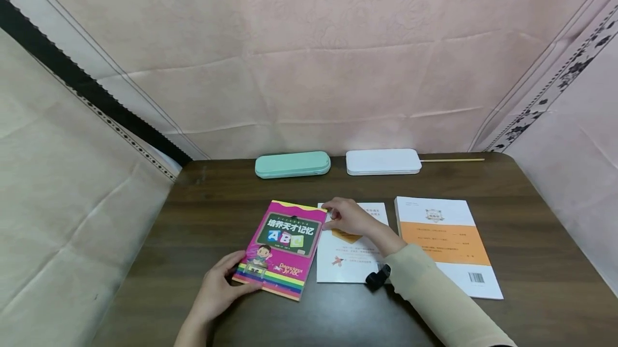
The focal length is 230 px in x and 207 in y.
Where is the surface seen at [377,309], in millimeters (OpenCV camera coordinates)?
(130, 295, 448)

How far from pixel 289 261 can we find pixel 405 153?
45.8cm

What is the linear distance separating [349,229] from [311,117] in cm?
31.6

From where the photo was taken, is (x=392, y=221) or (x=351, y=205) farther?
(x=392, y=221)

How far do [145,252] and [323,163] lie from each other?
0.507 m

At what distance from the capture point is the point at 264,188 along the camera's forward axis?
0.658 m

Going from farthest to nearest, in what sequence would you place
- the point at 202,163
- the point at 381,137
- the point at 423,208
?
1. the point at 202,163
2. the point at 381,137
3. the point at 423,208

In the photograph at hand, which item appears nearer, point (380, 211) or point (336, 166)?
point (380, 211)

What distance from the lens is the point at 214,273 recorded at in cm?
44.2

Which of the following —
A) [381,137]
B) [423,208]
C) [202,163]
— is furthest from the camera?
[202,163]

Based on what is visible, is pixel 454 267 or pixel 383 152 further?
pixel 383 152

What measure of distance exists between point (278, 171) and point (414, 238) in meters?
0.387

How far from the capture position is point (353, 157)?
2.227 ft

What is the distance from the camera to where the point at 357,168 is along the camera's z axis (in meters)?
0.653

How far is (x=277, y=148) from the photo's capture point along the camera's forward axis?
2.263 feet

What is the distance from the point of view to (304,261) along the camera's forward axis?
19.64 inches

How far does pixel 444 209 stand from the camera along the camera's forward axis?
0.557 meters

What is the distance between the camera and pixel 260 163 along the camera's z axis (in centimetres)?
66.9

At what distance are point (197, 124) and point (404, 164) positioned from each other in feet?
1.877

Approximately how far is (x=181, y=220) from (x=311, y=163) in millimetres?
383

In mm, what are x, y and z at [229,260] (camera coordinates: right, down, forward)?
(-167, 200, 474)

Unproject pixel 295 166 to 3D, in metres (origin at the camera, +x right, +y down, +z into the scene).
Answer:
(-0.043, -0.022, 0.641)

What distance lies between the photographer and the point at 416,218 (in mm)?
543
